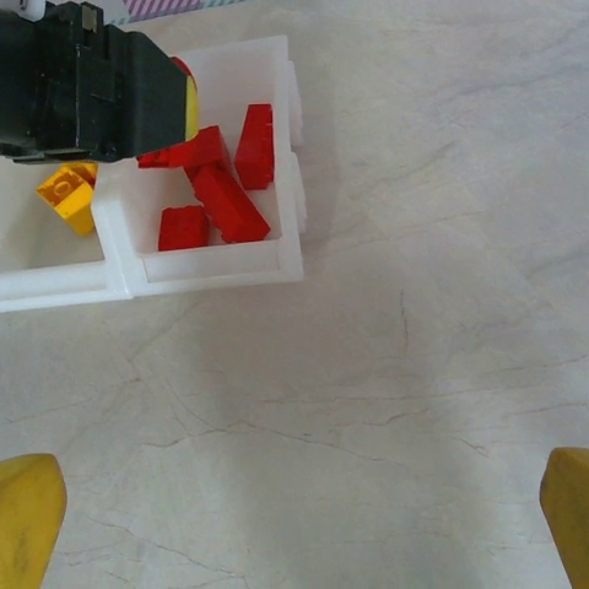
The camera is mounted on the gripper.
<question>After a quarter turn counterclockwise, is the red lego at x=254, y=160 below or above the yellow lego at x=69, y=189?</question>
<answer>Above</answer>
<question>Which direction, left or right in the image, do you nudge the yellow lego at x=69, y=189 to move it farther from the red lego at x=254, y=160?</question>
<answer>Left</answer>
